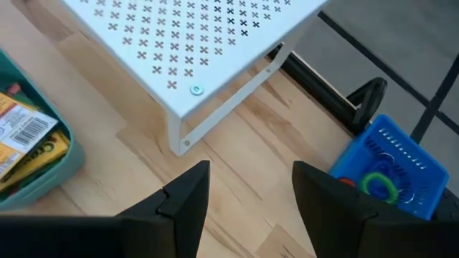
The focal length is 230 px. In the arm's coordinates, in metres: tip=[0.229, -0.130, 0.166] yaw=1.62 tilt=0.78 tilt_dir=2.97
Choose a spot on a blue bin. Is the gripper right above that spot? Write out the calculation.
Blue bin: at (384, 168)
Where the gripper would land: (207, 205)
Error right in the image: about 0.251 m
Error up in the image: about 0.054 m
Image right, in the arm's axes = (cos(yaw), sin(yaw)) = (cos(1.62), sin(1.62)) = (-0.049, 0.999)
Image up, in the arm's axes = (-sin(yaw), cos(yaw)) = (-0.999, -0.049)
Move = error right * image right + error up * image up = 0.251 * (-0.049, 0.999) + 0.054 * (-0.999, -0.049) = (-0.066, 0.248) m
New position = tip + move = (0.229, -0.130) + (-0.066, 0.248) = (0.163, 0.118) m
Distance to move = sqrt((-0.066)^2 + 0.248^2) = 0.257 m
Lined up (within 0.02 m)? 0.257 >= 0.02, so no
